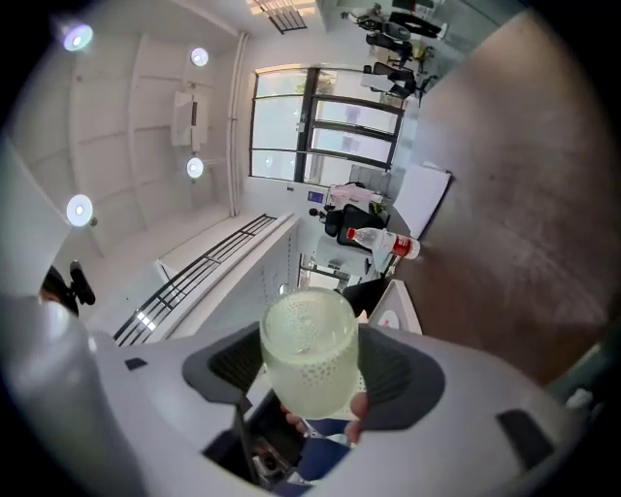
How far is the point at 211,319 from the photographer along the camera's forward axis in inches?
65.35

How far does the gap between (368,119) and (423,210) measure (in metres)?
4.230

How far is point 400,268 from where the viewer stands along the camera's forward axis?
48.1 cm

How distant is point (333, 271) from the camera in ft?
17.981

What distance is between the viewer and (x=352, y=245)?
172.0cm

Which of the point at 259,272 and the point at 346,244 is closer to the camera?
the point at 346,244

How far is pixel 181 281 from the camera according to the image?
7.337 ft

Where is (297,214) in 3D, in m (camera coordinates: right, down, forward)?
(-0.466, -1.170, 4.487)

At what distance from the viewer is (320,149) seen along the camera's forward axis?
358.1cm

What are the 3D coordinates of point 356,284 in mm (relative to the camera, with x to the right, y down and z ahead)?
(173, 131, 550)

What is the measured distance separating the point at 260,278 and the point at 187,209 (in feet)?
10.754

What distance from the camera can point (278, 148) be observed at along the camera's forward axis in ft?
12.519

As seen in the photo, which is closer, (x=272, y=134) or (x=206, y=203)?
(x=272, y=134)

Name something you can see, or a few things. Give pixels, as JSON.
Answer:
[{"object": "pale green cup", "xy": [307, 334]}]

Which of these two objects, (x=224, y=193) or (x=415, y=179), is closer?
(x=415, y=179)

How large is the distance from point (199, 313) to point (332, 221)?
2.116 meters

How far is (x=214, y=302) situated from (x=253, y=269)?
908mm

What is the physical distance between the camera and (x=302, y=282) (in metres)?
6.264
